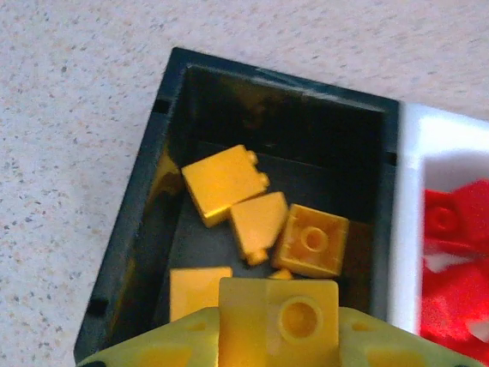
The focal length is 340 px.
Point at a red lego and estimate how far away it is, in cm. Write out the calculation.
Pixel: (468, 220)
Opposite edges: (476, 181), (476, 253)
Size in pixels = 253 - 181 = 72 px
Real size ≈ 4.2 cm
Distance from the camera = focal length × real size / size in pixels = 340 × 4.2 / 72 = 19.8 cm
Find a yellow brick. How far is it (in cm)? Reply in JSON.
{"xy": [278, 343], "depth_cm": 7.2}
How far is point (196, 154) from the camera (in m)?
0.23
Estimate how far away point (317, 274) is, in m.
0.18
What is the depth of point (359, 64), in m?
0.27
